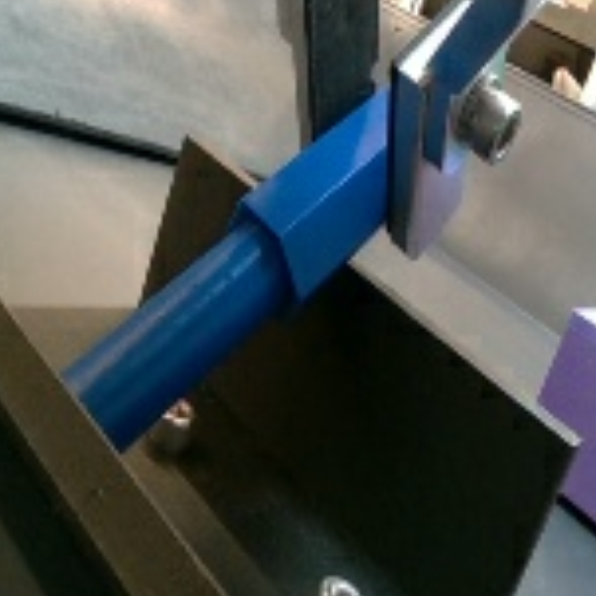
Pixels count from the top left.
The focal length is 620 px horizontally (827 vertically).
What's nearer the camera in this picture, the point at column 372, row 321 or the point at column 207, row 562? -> point at column 207, row 562
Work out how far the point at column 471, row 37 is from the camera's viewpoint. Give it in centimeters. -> 11.1
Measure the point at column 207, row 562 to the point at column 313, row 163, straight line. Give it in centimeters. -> 6.5
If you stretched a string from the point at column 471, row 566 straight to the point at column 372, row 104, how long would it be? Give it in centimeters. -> 8.0
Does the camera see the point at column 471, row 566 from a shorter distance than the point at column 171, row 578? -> No
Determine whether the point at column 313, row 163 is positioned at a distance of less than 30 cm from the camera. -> Yes
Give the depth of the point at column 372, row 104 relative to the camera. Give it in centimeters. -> 14.4
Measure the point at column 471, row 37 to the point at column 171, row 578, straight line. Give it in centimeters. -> 8.7
